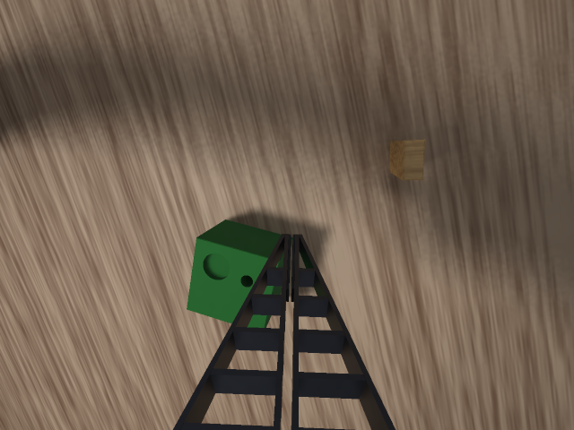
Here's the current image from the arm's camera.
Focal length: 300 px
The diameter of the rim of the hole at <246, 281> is 0.4 inches.
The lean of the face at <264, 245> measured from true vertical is 0 degrees.
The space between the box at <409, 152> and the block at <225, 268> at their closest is 3.6 inches.
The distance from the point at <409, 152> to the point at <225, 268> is 5.6 inches.
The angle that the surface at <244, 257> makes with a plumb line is 89 degrees.
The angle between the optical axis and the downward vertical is 17 degrees.
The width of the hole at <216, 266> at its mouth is 0.8 inches.
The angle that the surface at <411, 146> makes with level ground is 1 degree.
